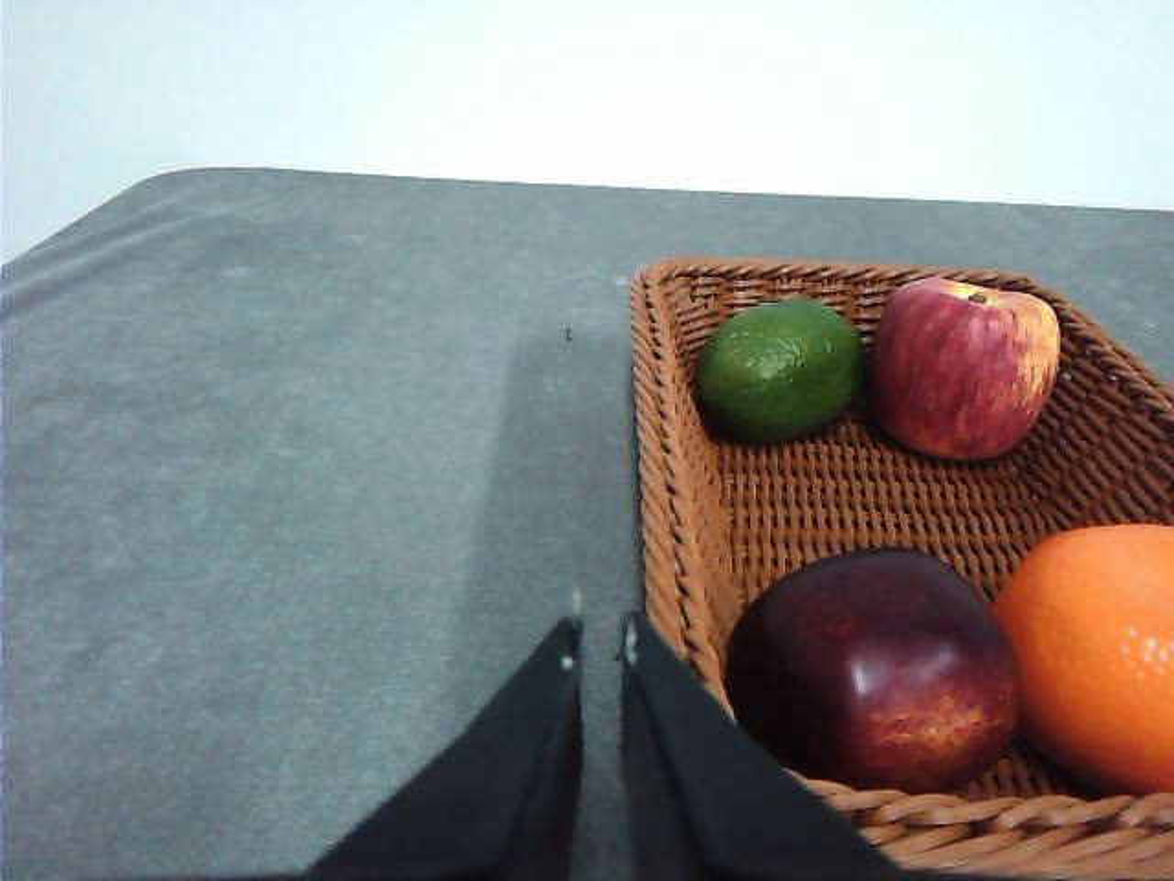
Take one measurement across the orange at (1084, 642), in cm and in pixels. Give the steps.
Physical size ≈ 6.4 cm
Opposite edges: (1084, 529), (1084, 775)
Size in pixels = 775 - 529 = 246 px
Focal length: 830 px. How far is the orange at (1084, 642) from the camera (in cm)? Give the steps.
Distance from the camera = focal length · physical size / size in pixels = 830 · 6.4 / 246 = 21.6 cm
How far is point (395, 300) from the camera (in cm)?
50.3
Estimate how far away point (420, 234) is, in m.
0.604
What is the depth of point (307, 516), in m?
0.327
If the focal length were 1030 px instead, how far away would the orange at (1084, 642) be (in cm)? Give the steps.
Distance from the camera = focal length · physical size / size in pixels = 1030 · 6.4 / 246 = 26.8 cm
